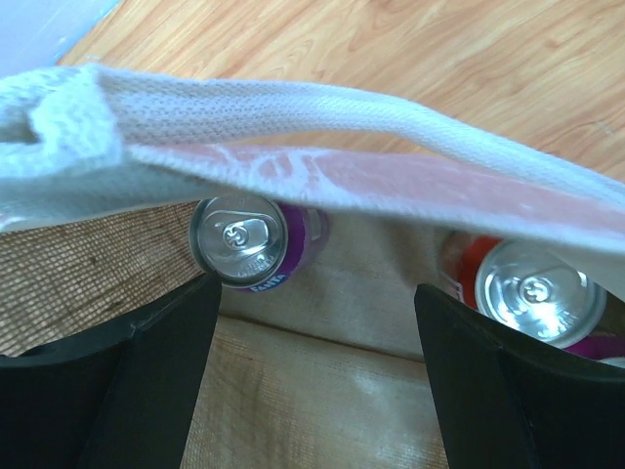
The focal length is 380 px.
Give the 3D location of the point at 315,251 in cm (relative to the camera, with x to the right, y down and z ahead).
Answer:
(-0.2, 0.9, 26.4)

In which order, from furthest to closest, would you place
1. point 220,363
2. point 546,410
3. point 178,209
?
point 220,363 → point 178,209 → point 546,410

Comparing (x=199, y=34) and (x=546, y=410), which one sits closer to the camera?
(x=546, y=410)

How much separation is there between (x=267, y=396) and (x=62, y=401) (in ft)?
0.788

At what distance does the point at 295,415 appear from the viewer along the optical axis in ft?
0.914

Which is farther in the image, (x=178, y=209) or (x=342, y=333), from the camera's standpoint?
(x=342, y=333)

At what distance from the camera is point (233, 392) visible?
0.265 m

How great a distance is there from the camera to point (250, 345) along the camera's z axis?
0.301 m

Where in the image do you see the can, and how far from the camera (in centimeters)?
(249, 239), 19.6 centimeters

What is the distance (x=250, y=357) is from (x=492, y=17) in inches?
12.30

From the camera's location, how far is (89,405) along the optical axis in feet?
0.220

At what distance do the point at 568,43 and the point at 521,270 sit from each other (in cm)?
19.7

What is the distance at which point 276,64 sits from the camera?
307 mm

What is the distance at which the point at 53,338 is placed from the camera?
0.121 meters

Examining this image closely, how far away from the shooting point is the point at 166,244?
19.0 cm

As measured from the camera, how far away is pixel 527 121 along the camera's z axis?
27.2 centimetres

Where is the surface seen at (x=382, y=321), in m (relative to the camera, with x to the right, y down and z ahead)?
(0.049, 0.064, 0.293)

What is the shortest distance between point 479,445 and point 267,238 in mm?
133
